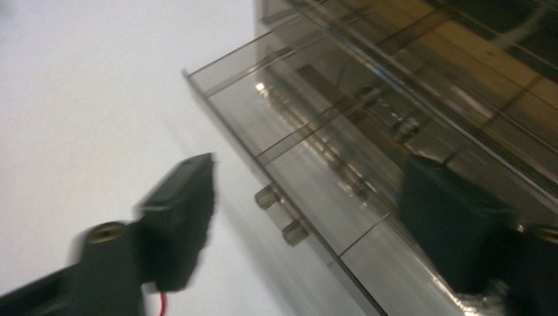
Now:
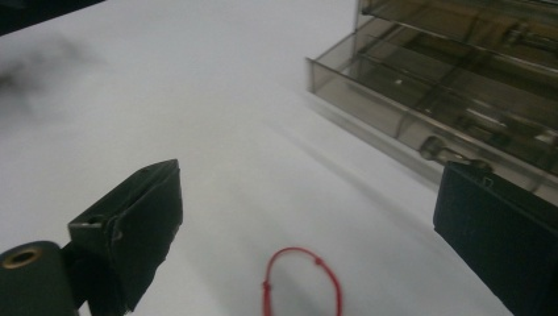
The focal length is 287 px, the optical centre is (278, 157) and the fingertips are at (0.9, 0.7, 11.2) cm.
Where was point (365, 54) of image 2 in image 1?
[268, 64]
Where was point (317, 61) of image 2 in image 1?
[192, 77]
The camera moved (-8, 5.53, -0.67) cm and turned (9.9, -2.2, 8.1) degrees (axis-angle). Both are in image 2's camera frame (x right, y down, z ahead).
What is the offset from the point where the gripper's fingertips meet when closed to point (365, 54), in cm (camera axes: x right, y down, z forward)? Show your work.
Match in image 1: (268, 64)
Lens distortion: small
Corrected for the turn = (268, 64) rotated by (-9.9, 2.2, -8.1) degrees = (270, 118)
Parallax in x = 270 - 365 = -95 px
Pixels from centre = 270 - 278 = -8 px
Depth = (focal length * move right - pixels from centre * move ahead) / parallax = (287 * (-8) - (-8) * (-0.67)) / (-95) = (-2296 - 5.36) / (-95) = -2301.36 / (-95) = 24.2 cm
Right of the camera = (x - centre x) * depth / focal length = (365 - 278) * 24.2 / 287 = 7.3 cm
Down from the camera = (y - centre y) * depth / focal length = (54 - 157) * 24.2 / 287 = -8.7 cm
From the fingertips = (right, down, depth) - fingertips = (7.3, -8.7, 24.2) - (0.9, 0.7, 11.2) = (6.4, -9.4, 13.0) cm
If I closed now, would that point be between the fingertips? no
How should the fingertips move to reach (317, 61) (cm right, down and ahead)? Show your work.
Match in image 1: (192, 77)
Lens distortion: small
Corrected for the turn = (192, 77) rotated by (-9.9, 2.2, -8.1) degrees = (200, 140)
Parallax in x = 200 - 317 = -117 px
Pixels from centre = 200 - 278 = -78 px
Depth = (focal length * move right - pixels from centre * move ahead) / parallax = (287 * (-8) - (-78) * (-0.67)) / (-117) = (-2296 - 52.26) / (-117) = -2348.26 / (-117) = 20.1 cm
Right of the camera = (x - centre x) * depth / focal length = (317 - 278) * 20.1 / 287 = 2.7 cm
Down from the camera = (y - centre y) * depth / focal length = (61 - 157) * 20.1 / 287 = -6.7 cm
From the fingertips = (right, down, depth) - fingertips = (2.7, -6.7, 20.1) - (0.9, 0.7, 11.2) = (1.8, -7.4, 8.9) cm
If I closed now, would that point be between the fingertips? no
